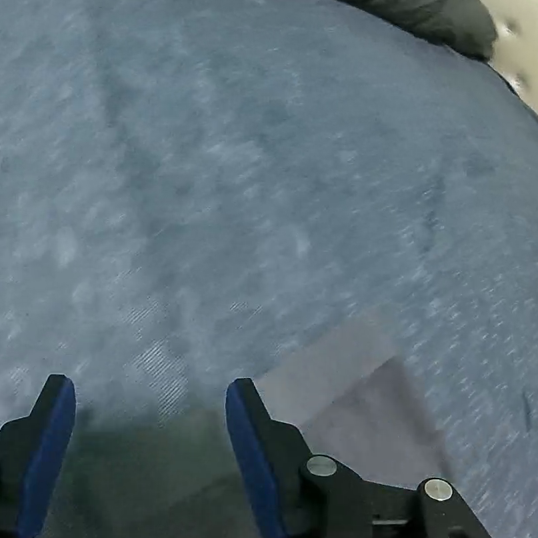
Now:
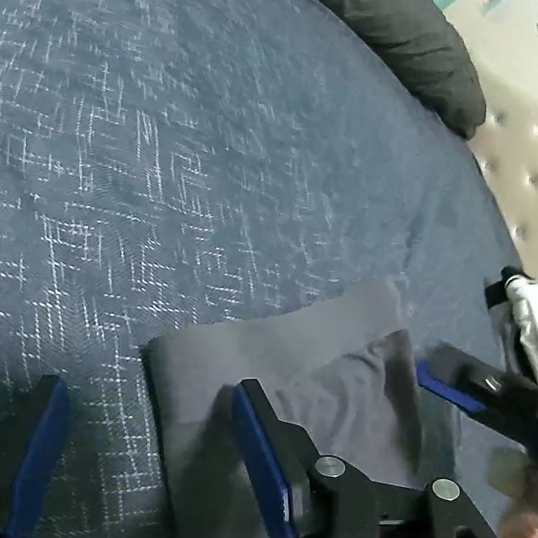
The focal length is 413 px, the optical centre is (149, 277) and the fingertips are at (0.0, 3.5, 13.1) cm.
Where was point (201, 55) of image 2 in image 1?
[134, 123]
